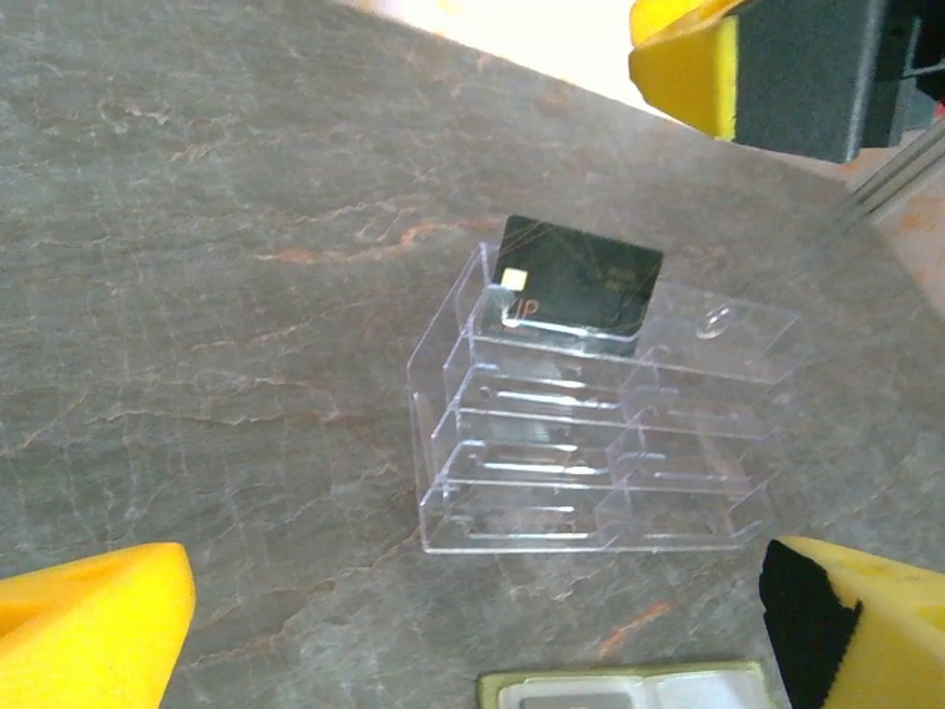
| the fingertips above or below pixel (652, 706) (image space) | above |
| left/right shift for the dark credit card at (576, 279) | right by 46 millimeters |
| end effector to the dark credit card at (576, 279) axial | 184 millimeters |
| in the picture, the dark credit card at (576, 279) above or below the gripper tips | above |
